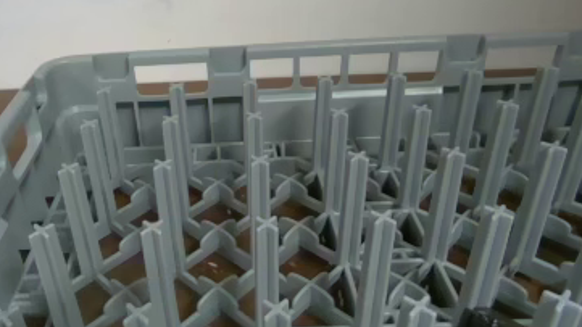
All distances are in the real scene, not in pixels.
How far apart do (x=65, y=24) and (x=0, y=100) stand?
12.0 centimetres

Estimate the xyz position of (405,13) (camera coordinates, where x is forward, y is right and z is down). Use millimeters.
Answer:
(615, 127, -171)

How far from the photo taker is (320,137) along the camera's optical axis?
41.4 cm

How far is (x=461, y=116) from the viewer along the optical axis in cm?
44.3

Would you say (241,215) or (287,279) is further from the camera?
(241,215)

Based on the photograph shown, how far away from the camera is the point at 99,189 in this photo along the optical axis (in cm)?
35.7

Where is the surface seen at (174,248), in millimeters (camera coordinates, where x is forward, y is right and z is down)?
(329, -75, 55)

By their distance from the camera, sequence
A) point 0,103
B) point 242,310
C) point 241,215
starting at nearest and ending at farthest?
point 242,310, point 241,215, point 0,103

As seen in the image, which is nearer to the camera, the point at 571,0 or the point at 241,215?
the point at 241,215

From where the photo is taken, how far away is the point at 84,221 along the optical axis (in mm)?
300

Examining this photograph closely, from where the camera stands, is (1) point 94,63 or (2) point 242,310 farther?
(1) point 94,63

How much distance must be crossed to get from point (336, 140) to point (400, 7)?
321 mm

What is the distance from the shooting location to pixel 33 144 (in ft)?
1.15

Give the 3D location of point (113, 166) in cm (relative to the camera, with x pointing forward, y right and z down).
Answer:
(41.0, -14.5, 0.3)

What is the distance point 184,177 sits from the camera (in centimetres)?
37.4

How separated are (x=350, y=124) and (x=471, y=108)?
3.71 inches

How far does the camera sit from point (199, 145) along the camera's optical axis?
44.1 cm

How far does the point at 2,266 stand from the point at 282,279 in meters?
0.17

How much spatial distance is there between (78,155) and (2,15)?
0.26 m

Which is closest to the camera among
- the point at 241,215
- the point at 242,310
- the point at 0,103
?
the point at 242,310

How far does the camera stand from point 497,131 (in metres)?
0.37

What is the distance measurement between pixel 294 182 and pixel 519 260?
15.5 cm

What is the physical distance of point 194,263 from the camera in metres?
0.34
